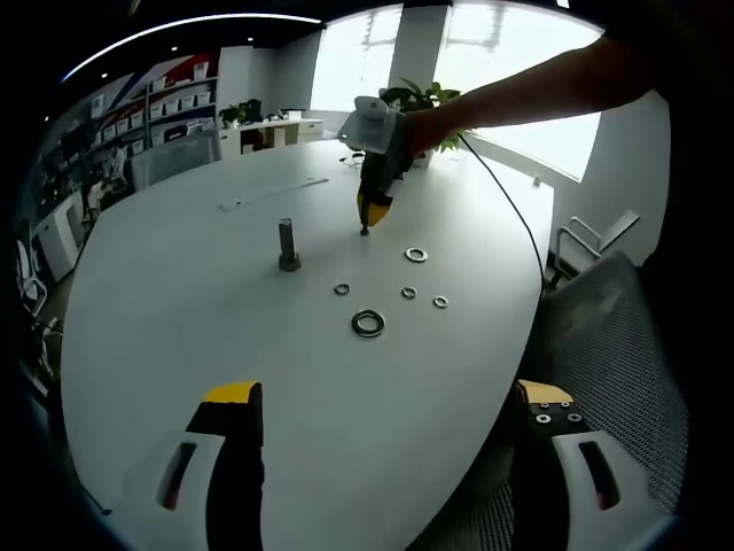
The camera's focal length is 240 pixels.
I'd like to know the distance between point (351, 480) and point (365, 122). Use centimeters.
35.9 cm

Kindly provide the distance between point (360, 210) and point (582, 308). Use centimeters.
37.1 cm

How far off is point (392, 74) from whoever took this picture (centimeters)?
232.6 cm

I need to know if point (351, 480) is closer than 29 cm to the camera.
Yes

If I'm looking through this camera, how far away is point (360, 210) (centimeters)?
38.9 cm

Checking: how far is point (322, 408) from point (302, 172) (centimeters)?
66.5 cm

